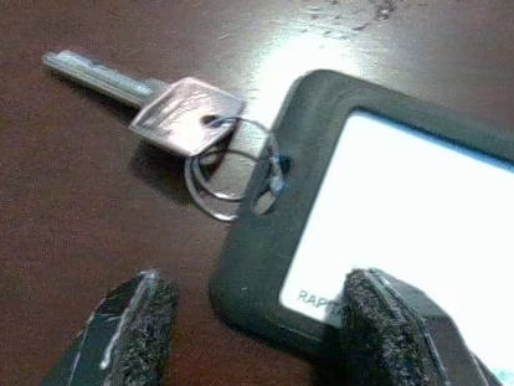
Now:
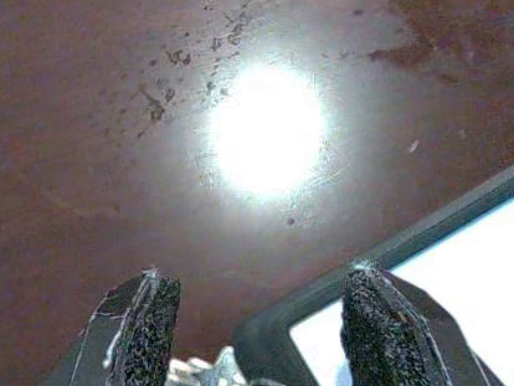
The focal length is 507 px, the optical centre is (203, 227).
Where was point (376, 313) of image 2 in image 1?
on the gripper
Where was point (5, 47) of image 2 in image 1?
out of view
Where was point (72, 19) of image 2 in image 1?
out of view
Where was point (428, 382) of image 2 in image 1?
on the gripper
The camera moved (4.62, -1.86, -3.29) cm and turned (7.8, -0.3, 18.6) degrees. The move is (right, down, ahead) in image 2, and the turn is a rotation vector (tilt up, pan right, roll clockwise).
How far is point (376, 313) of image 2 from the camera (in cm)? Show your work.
In image 1: it moves with the camera, so can't triangulate
Estimated depth ≈ 8.8 cm
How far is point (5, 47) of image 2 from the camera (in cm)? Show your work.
In image 1: out of view, so can't triangulate
Estimated depth ≈ 18.2 cm
